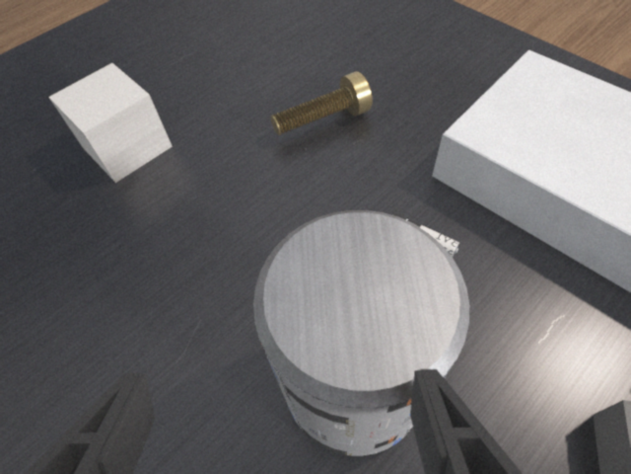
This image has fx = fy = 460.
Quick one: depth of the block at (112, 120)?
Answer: 30.2 centimeters
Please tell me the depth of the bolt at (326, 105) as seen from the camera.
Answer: 33.9 centimeters
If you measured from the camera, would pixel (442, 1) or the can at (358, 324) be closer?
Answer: the can at (358, 324)
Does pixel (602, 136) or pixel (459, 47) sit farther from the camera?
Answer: pixel (459, 47)
